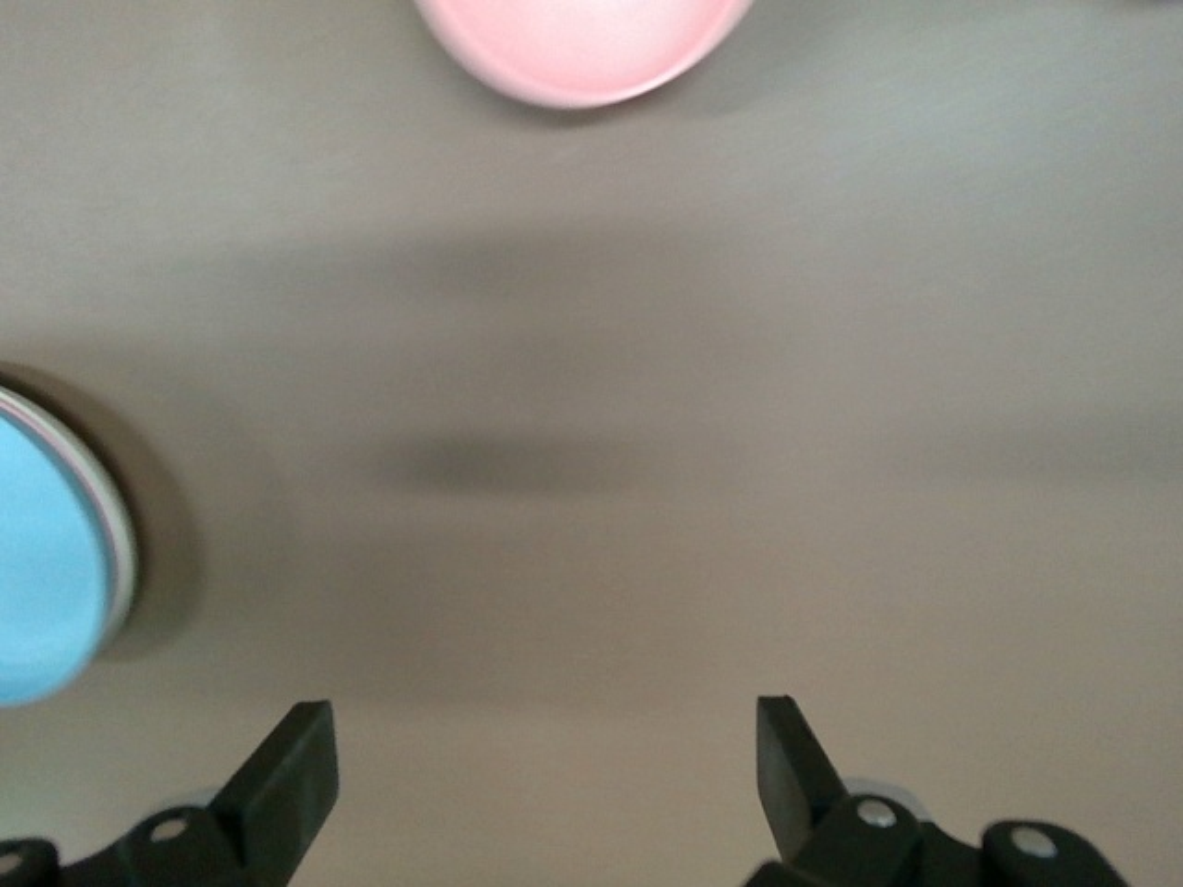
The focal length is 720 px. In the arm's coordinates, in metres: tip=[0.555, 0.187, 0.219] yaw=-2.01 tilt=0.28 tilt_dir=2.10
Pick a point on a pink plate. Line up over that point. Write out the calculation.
Pink plate: pixel (561, 54)
Spot straight below the gripper: (638, 420)
Error right in the image ≈ -0.033 m
Error up in the image ≈ 0.167 m
Image right, in the arm's axes = (cos(yaw), sin(yaw)) = (cos(-2.01), sin(-2.01)) = (-0.425, -0.905)
Image up, in the arm's axes = (-sin(yaw), cos(yaw)) = (0.905, -0.425)
Move = error right × image right + error up × image up = -0.033 × (-0.425, -0.905) + 0.167 × (0.905, -0.425) = (0.165, -0.041) m
Target = tip + move = (0.555, 0.187) + (0.165, -0.041) = (0.720, 0.146) m
Distance to move = √(0.165² + (-0.041)²) = 0.170 m
Already lined up (within 0.02 m)? 0.170 ≥ 0.02, so no
